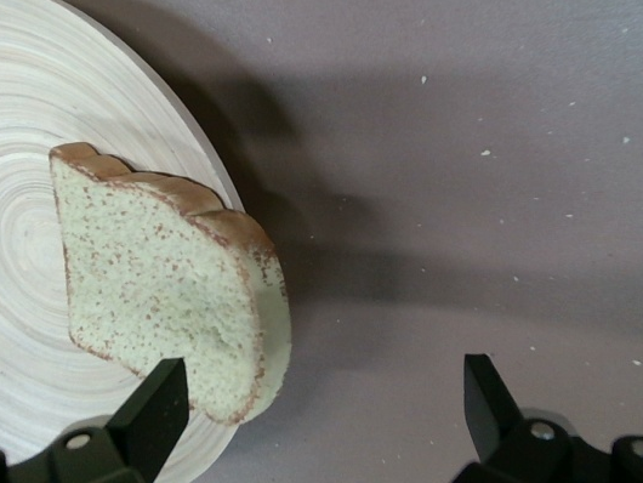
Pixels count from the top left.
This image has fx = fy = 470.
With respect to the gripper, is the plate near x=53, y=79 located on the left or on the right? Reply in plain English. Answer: The plate? left.
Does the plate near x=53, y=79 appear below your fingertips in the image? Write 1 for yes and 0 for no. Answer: 0.
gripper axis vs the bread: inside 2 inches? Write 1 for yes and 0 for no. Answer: 0
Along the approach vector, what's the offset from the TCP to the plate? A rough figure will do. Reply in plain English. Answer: About 3 inches.
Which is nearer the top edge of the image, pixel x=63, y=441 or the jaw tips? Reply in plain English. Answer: The jaw tips are nearer the top of the image than pixel x=63, y=441.
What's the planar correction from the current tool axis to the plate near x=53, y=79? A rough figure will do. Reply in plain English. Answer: The gripper should go 5 inches left and 4 inches up.
